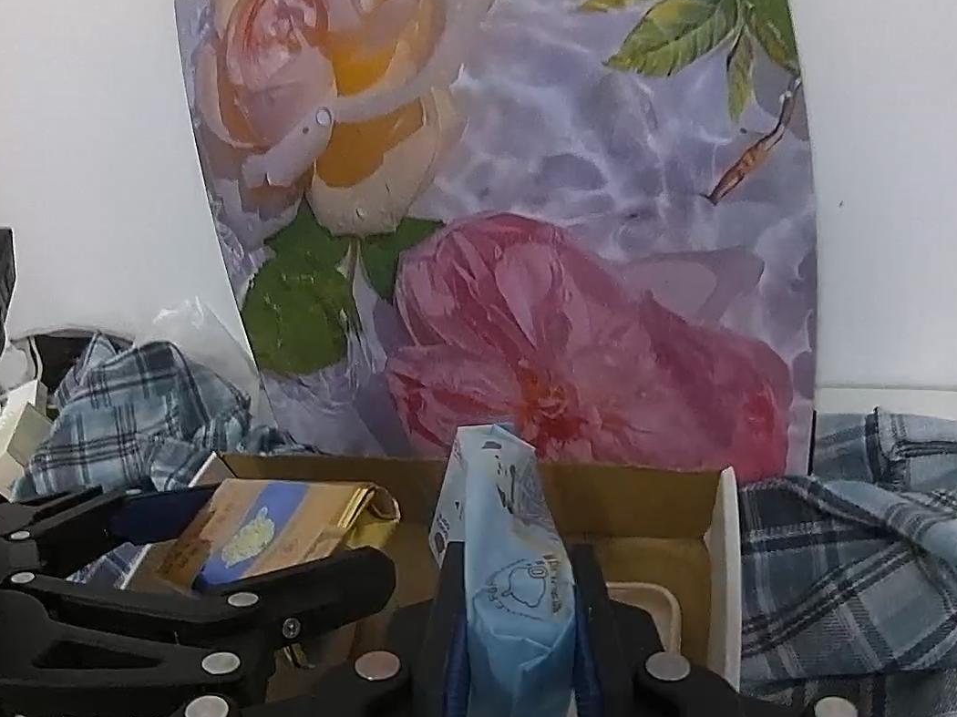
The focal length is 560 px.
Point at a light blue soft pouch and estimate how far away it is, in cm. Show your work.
Pixel: (493, 504)
Endpoints: (466, 604), (572, 584)
Apparent span = √((572 - 466)² + (604 - 584)²) = 108 px
Real span ≈ 2.0 cm
Distance = focal length × real span / apparent span = 560 × 2.0 / 108 = 10.4 cm
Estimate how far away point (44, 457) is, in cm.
27.2
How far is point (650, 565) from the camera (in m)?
0.19
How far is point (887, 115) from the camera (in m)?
0.16
